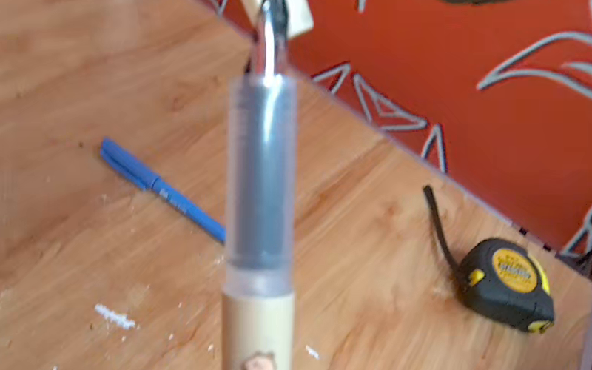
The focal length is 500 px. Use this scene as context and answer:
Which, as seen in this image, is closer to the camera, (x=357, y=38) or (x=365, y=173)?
(x=365, y=173)

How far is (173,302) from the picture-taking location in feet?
1.098

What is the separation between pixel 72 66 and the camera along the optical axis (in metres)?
0.479

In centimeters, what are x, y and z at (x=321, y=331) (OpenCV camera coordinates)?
(1.8, 10.3, 36.5)

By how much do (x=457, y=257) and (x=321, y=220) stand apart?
0.136 metres

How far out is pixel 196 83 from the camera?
0.531 meters

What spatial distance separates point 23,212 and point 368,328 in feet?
0.885

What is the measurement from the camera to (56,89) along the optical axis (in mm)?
447

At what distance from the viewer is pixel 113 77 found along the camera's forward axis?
0.489 m

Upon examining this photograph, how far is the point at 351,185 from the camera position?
50.5 cm

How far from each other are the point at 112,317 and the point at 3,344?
6.6 cm

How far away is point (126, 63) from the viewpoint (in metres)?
0.512

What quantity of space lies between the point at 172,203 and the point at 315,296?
133mm

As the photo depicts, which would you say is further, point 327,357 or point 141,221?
point 141,221

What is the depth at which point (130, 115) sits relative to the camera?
1.510 feet

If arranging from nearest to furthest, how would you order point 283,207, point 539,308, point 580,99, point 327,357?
point 283,207 < point 327,357 < point 539,308 < point 580,99

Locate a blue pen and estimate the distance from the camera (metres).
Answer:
(160,189), 0.397 metres

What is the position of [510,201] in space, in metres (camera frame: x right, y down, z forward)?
(0.255, 0.024, 0.639)
